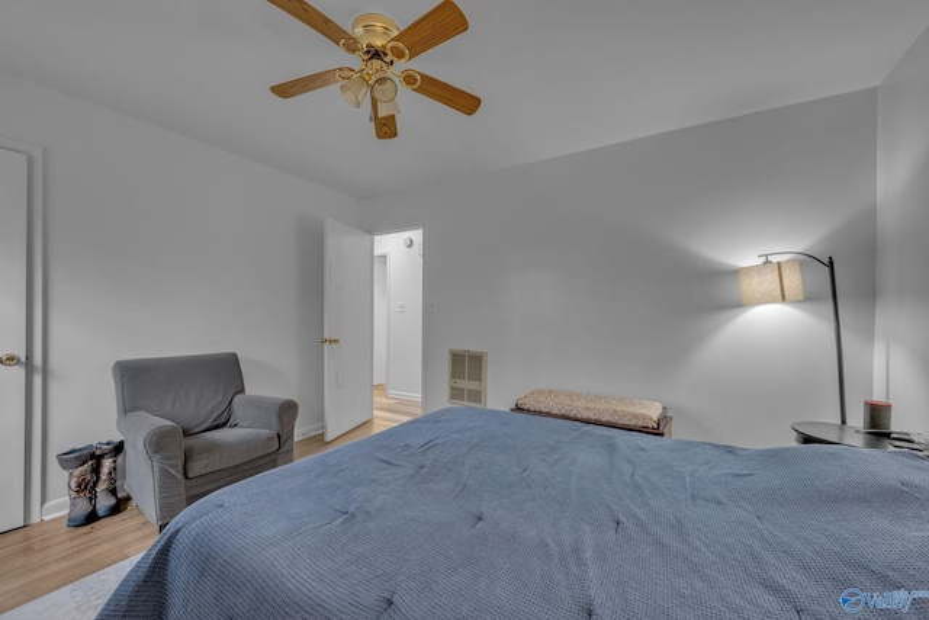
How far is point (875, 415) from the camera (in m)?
1.769
